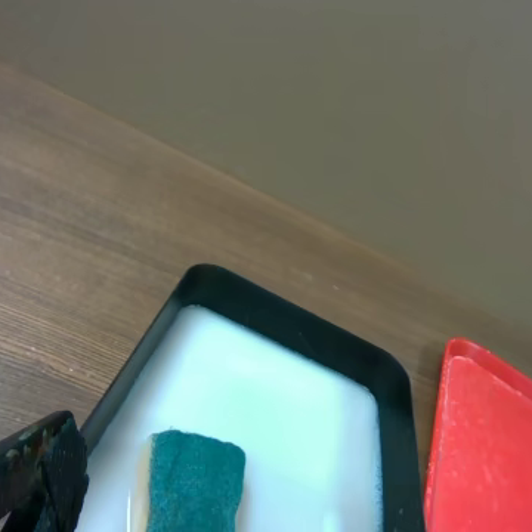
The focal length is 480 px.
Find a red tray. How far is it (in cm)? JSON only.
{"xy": [495, 486], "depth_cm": 38.3}
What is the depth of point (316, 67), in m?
0.536
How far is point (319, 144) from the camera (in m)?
0.580
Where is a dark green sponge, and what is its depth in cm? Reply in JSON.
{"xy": [197, 464], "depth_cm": 23.6}
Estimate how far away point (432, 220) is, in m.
0.633
